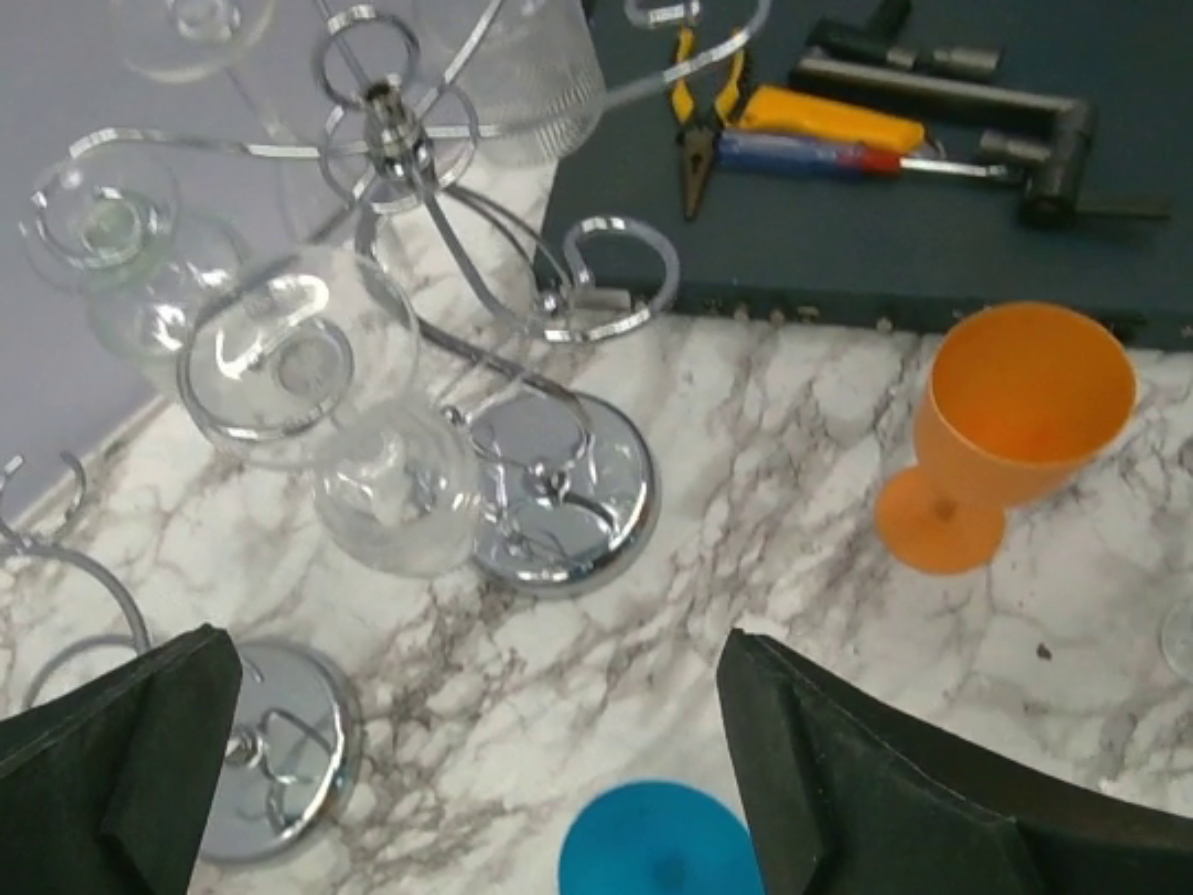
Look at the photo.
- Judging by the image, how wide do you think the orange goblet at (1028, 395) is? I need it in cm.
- 7.7 cm
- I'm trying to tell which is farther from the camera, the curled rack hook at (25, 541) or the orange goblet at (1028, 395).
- The curled rack hook
